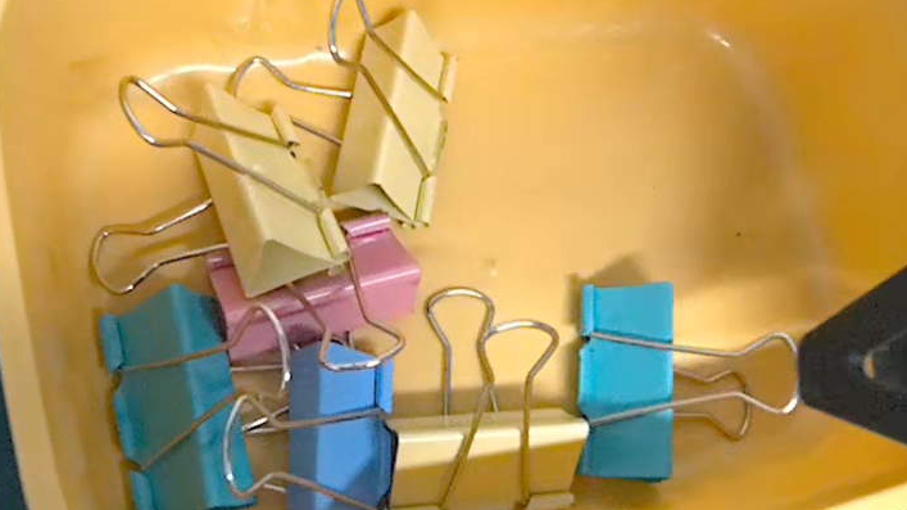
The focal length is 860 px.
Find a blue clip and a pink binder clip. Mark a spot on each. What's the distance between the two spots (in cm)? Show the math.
Blue clip: at (168, 359), depth ≈ 20.0 cm
Pink binder clip: at (339, 299), depth ≈ 21.5 cm
Difference across the image ≈ 4.0 cm
Depth difference = 21.5 − 20.0 = 1.5 cm
Total distance = √(difference across the image² + depth difference²) = √(4.0² + 1.5²) = 4.3 cm
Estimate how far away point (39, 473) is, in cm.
14.8
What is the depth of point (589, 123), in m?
0.27
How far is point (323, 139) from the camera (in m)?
0.24
